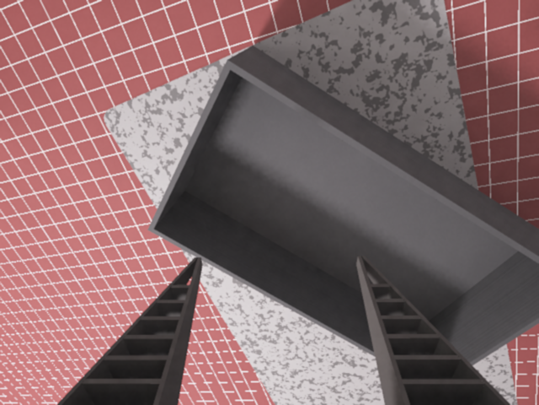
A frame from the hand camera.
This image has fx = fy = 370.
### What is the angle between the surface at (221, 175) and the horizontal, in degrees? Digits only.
0

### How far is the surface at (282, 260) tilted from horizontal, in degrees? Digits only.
90

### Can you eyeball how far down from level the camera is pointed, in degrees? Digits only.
59

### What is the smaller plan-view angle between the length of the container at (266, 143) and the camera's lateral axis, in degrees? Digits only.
30

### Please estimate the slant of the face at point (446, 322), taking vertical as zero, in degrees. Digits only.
0

